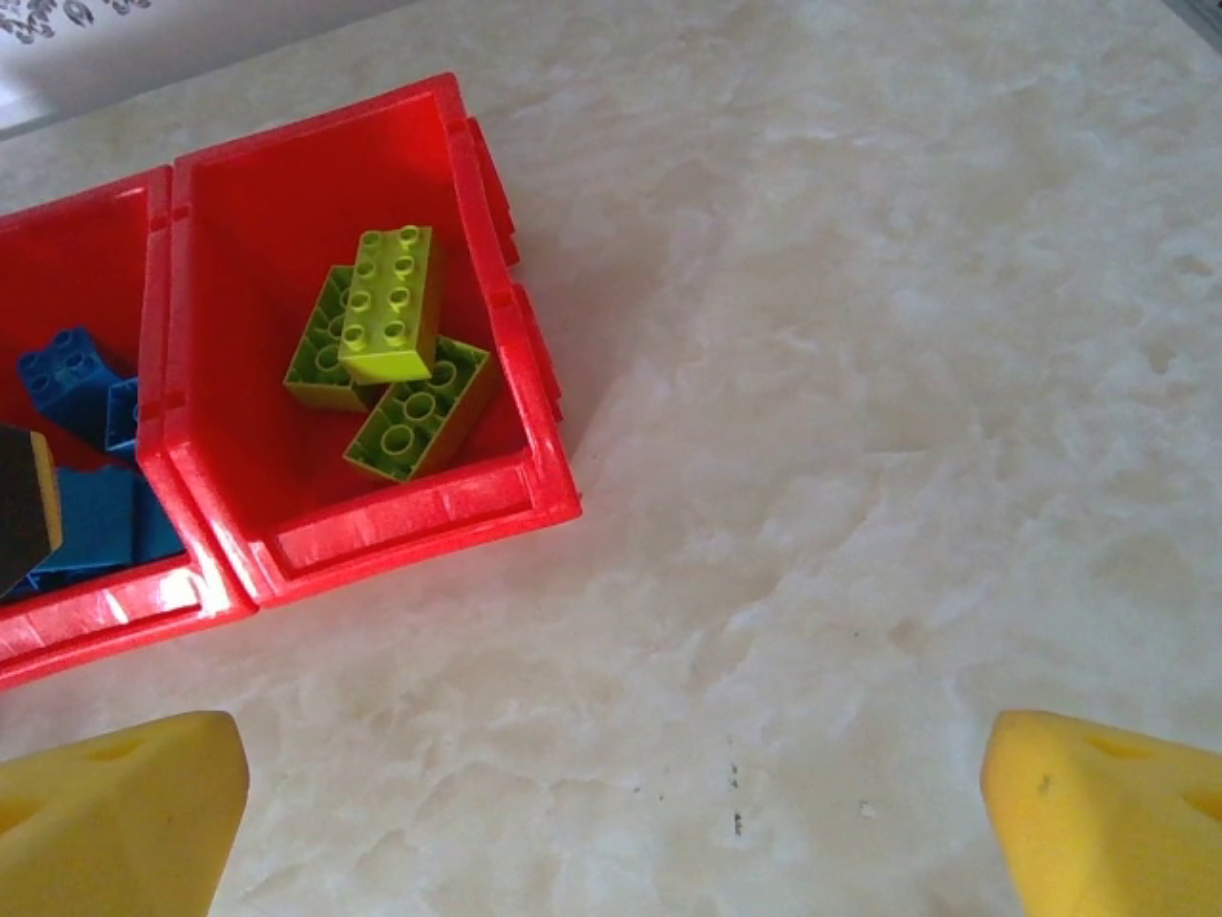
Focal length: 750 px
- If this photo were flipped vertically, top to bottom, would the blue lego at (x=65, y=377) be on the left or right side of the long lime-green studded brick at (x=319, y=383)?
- Left
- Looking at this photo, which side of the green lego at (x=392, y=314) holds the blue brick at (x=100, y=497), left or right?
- Left
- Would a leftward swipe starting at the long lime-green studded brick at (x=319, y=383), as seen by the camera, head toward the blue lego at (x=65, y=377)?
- Yes
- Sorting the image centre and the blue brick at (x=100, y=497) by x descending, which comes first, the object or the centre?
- The centre
